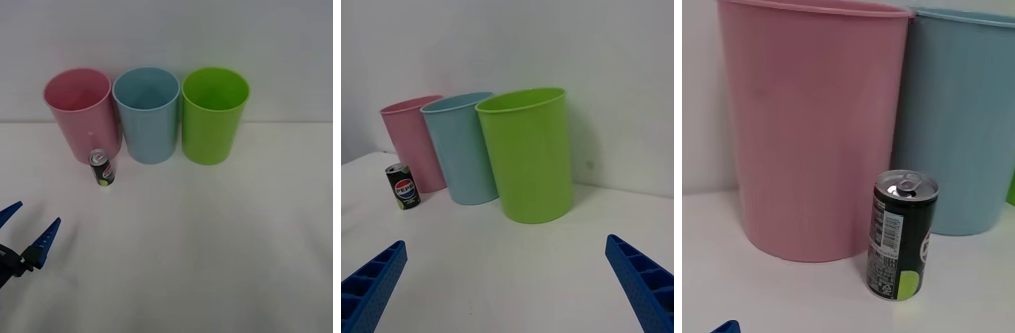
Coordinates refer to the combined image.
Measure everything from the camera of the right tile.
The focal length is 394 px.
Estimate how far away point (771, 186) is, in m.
0.346
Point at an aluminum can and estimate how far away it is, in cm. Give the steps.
Location: (902, 236)
Opposite edges: (886, 299), (910, 171)
Span in the image = sqrt((910 - 886)**2 + (299 - 171)**2) = 130 px
Real span ~ 11.3 cm
Distance = focal length * real span / span in the image = 394 * 11.3 / 130 = 34.2 cm
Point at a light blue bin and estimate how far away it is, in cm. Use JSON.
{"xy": [962, 117], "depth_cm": 37.9}
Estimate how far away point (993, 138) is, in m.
0.393
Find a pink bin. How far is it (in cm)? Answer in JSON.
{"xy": [811, 121], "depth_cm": 31.1}
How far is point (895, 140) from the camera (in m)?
0.434
